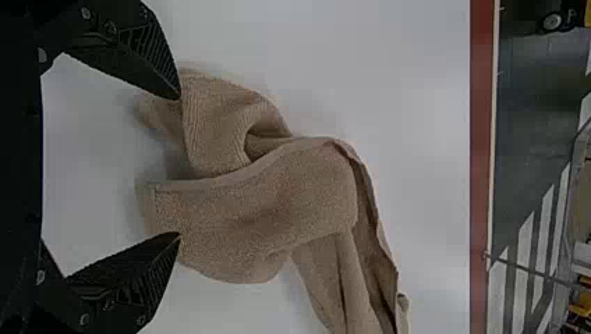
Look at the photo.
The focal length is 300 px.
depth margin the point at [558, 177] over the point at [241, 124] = 173.0 inches.
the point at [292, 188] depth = 9.8 inches.
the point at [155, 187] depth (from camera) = 8.4 inches.
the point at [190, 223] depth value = 8.8 inches.
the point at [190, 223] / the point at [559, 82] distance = 204.1 inches.
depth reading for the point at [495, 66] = 100.3 inches.
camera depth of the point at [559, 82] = 152.6 inches.
